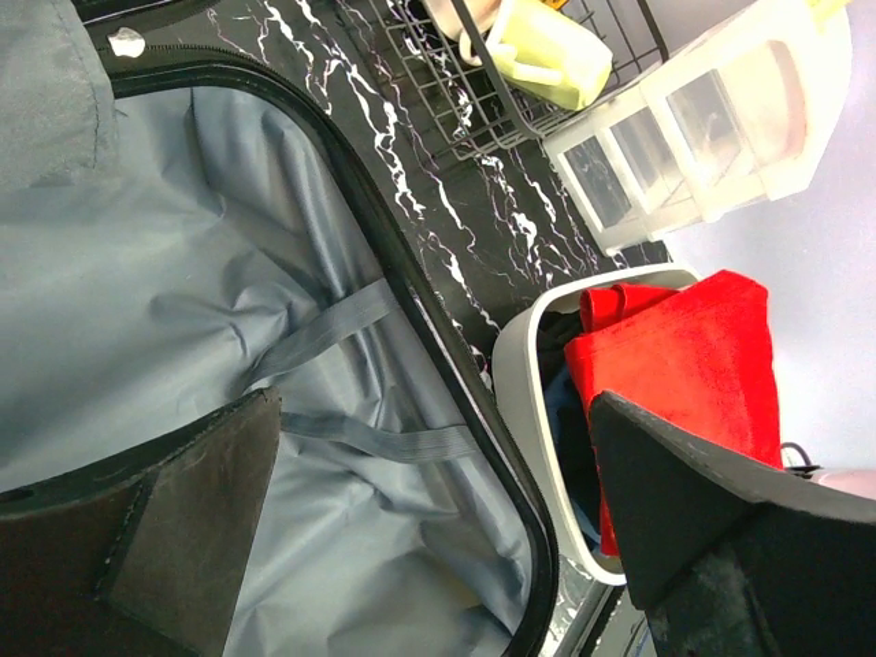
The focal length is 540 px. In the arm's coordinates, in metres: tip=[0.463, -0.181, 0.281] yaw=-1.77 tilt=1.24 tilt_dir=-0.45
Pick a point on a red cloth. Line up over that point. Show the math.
Red cloth: at (689, 355)
Where the gripper would land: (204, 449)
Gap right in the picture ≈ 0.385 m
Gap up in the picture ≈ 0.101 m
Picture right, in the arm's axes = (cos(yaw), sin(yaw)) = (cos(-1.77), sin(-1.77)) = (-0.198, -0.980)
Picture up, in the arm's axes = (-sin(yaw), cos(yaw)) = (0.980, -0.198)
Move = gap right * picture right + gap up * picture up = 0.385 * (-0.198, -0.980) + 0.101 * (0.980, -0.198) = (0.023, -0.397) m
New position = tip + move = (0.463, -0.181) + (0.023, -0.397) = (0.486, -0.578) m
Length of the move = sqrt(0.023^2 + (-0.397)^2) = 0.398 m
Already lined up (within 0.02 m)? 0.398 >= 0.02, so no
